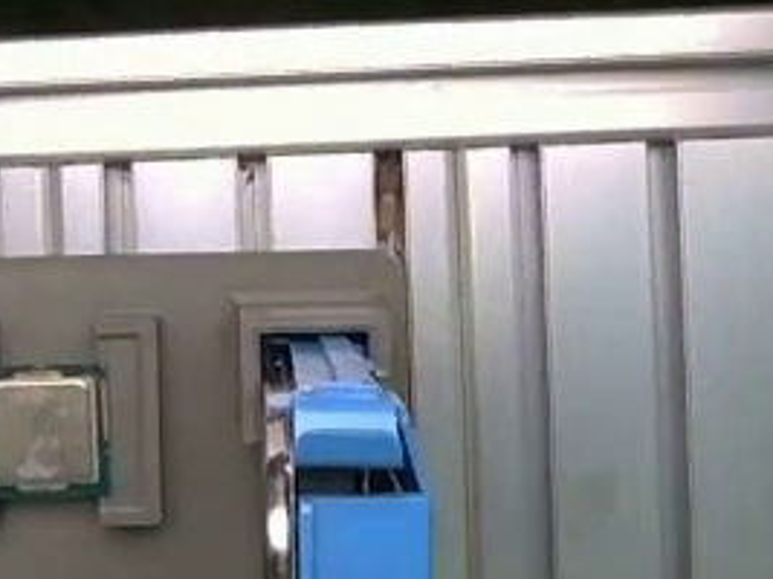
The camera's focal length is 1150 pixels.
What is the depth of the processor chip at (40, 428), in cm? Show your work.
Actual size ~ 3.6 cm
Edge pixels: (40, 369), (40, 496)
Size in the image = 496 - 369 = 127 px
Distance from the camera = focal length * actual size / size in the image = 1150 * 3.6 / 127 = 32.6 cm
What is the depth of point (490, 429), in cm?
33.7
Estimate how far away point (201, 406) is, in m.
0.331
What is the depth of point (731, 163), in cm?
33.5
